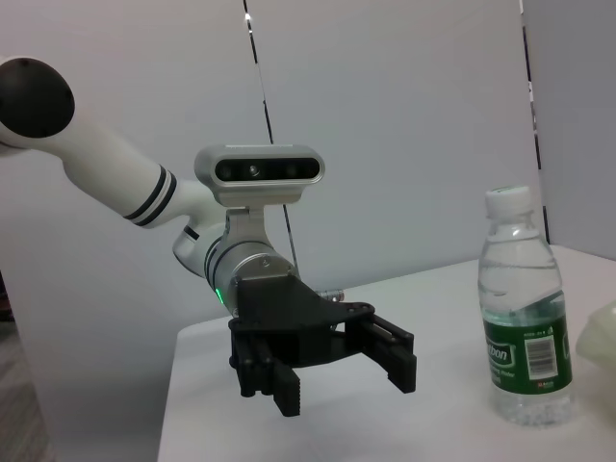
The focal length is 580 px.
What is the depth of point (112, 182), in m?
0.470
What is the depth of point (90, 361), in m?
0.855
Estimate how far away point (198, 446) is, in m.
0.506
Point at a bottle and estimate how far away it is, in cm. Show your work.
Pixel: (525, 318)
Endpoints: (507, 187), (537, 426)
Apparent span = √((537 − 507)² + (426 − 187)²) = 241 px
Actual span ≈ 17.9 cm
Distance from the camera = focal length × actual span ÷ apparent span = 580 × 17.9 ÷ 241 = 43.1 cm
